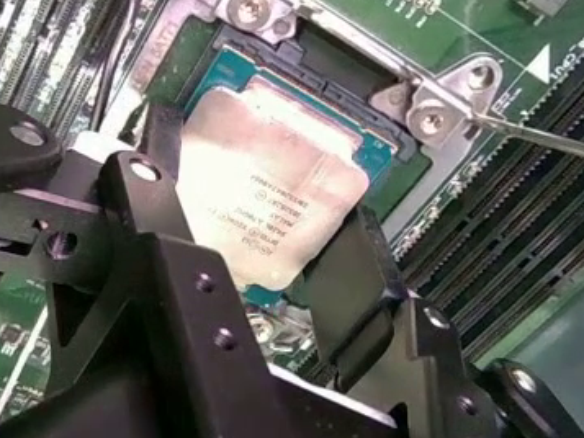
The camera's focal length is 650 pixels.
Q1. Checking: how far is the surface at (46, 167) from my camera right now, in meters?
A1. 0.103 meters

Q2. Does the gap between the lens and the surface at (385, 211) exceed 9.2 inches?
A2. No

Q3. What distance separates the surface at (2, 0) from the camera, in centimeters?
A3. 12.9 centimeters

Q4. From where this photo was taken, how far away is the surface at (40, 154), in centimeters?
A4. 10.1 centimeters

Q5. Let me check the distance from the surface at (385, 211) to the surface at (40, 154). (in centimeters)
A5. 8.9 centimeters

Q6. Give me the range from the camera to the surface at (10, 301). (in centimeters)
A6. 17.3 centimeters

